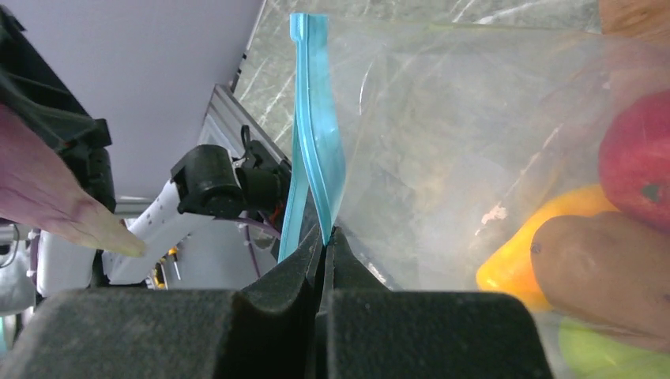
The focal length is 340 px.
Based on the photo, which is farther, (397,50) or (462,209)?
(397,50)

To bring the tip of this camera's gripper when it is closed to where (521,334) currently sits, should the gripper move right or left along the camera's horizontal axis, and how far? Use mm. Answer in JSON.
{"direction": "right", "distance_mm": 22}

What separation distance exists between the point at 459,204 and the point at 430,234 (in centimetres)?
4.5

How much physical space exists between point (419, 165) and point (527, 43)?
14.5cm

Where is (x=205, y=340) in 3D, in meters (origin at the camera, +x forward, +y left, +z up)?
(0.030, 0.012, -0.014)

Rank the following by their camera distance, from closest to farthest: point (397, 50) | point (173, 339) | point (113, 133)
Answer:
point (173, 339) < point (397, 50) < point (113, 133)

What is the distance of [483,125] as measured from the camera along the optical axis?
0.316 metres

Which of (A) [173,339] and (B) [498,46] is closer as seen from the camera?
(A) [173,339]

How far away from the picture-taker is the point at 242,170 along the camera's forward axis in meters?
0.470

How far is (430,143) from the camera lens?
13.90 inches

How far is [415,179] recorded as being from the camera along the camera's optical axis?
36.4 cm

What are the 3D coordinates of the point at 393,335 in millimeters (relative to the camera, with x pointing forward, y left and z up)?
(30, -5, -13)

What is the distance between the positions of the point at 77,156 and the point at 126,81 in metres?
0.355

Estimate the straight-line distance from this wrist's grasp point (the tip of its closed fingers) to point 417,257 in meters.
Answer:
0.233

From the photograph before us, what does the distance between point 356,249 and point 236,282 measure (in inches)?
11.59

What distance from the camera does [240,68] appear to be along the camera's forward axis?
670 mm

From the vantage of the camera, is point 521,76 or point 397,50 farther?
point 397,50

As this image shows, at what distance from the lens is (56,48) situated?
0.513m

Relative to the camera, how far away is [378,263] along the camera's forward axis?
1.293 feet

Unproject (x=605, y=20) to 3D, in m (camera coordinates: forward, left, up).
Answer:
(0.245, -0.191, 0.121)

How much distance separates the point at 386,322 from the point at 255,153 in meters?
0.548

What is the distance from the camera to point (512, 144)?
0.298m

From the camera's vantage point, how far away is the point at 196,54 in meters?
0.631

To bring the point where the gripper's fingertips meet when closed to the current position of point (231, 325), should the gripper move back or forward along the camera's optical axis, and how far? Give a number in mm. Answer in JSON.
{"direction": "back", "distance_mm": 115}

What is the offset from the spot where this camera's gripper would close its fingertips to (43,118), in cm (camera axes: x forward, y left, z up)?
(2.7, 14.9, 5.5)

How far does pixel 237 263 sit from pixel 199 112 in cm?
32.5

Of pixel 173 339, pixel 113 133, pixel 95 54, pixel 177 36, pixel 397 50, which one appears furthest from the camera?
pixel 113 133
